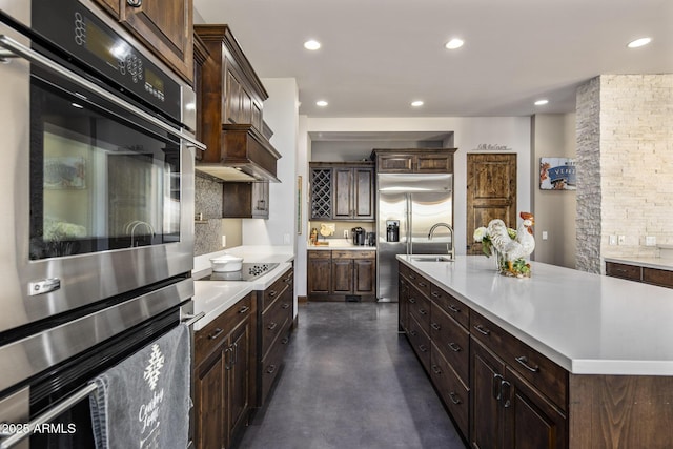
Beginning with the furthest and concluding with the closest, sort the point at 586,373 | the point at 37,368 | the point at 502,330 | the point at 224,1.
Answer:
the point at 224,1 > the point at 502,330 > the point at 586,373 > the point at 37,368

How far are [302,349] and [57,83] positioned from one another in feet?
10.5

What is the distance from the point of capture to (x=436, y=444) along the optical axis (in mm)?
1949

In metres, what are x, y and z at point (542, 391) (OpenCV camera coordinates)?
(0.68, 0.55, 1.10)

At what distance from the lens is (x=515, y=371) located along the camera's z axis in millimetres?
1272

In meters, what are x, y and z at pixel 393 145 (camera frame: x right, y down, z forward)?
(1.11, -1.53, 6.49)

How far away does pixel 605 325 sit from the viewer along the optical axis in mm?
1236

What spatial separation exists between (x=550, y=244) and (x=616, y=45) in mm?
3136

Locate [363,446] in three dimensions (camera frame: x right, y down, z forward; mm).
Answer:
(156, 1287, 1940)

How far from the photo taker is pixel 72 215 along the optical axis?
630 mm

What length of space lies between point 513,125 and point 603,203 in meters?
2.21

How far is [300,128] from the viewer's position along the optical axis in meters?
5.48

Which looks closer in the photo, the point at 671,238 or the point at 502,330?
the point at 502,330

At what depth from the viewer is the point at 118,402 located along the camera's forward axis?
69 centimetres

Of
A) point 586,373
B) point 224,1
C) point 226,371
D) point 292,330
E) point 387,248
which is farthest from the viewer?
point 387,248

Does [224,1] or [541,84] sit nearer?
[224,1]

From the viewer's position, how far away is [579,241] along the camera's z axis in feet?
14.3

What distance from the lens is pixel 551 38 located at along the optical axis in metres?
3.22

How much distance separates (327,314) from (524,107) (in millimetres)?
4363

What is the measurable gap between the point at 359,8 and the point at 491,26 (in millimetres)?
1250

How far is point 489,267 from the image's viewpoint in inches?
112

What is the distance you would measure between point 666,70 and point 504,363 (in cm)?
469
